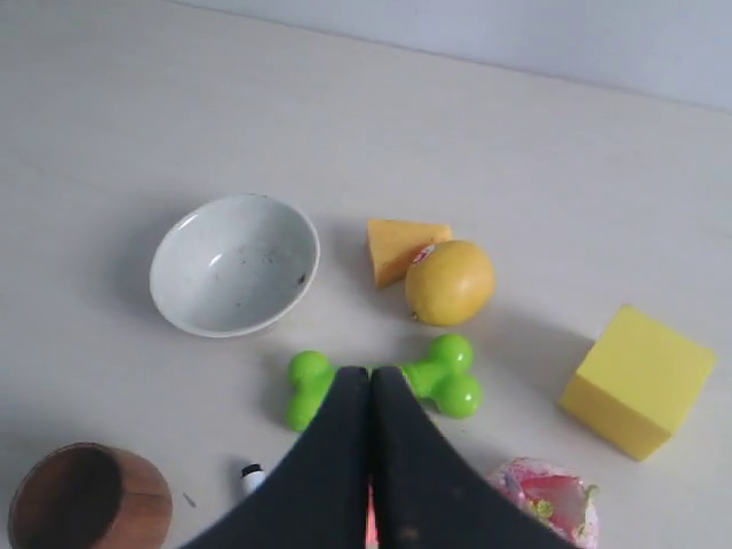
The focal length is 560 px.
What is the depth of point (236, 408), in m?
0.41
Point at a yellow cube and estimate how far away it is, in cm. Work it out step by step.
Location: (634, 389)
Edge pixels: (603, 436), (673, 330)
Size in pixels = √((673 − 603)² + (436 − 330)²) = 127 px
Physical size ≈ 8.1 cm
Distance = focal length × physical size ÷ size in pixels = 560 × 8.1 ÷ 127 = 35.7 cm
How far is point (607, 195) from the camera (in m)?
0.49
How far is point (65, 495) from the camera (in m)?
0.34
